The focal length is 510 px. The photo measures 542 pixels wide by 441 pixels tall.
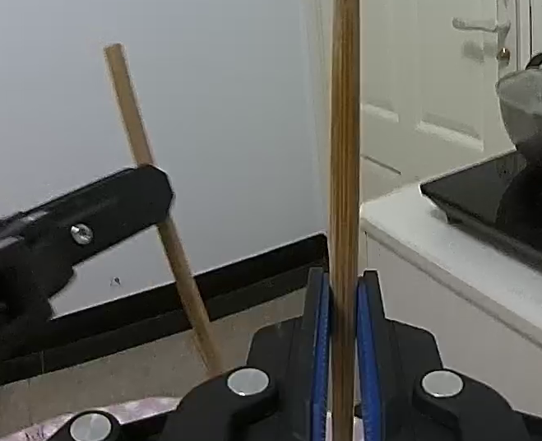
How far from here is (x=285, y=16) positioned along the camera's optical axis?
156.2 centimetres

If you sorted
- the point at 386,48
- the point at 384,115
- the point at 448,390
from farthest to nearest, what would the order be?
the point at 384,115
the point at 386,48
the point at 448,390

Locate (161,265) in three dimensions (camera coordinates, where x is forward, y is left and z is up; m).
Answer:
(1.727, 0.377, -0.158)

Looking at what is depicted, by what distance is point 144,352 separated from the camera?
5.299 feet

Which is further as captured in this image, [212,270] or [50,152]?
[212,270]

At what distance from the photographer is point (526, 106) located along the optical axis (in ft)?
1.491

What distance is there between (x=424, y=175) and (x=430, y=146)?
87mm

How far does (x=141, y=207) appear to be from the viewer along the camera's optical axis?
0.147 metres

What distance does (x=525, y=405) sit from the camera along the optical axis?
1.347ft

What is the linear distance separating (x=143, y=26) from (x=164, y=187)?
4.679 ft

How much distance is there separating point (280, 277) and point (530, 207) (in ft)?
4.802

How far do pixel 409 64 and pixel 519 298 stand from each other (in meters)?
0.905

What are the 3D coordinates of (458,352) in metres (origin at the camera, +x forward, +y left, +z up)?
(0.491, -0.189, -0.141)

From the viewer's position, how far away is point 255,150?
1.705 metres

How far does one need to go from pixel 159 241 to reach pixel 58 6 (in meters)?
0.820

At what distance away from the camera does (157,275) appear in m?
1.738

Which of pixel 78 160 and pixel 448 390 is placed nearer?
pixel 448 390

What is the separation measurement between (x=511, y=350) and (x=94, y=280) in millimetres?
1494

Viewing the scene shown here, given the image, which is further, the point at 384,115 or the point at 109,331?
the point at 109,331

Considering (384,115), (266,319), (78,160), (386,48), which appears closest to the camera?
(386,48)

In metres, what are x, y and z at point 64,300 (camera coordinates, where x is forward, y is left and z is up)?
(1.644, 0.714, -0.287)

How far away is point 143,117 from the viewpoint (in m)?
1.524

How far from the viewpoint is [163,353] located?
1.606m
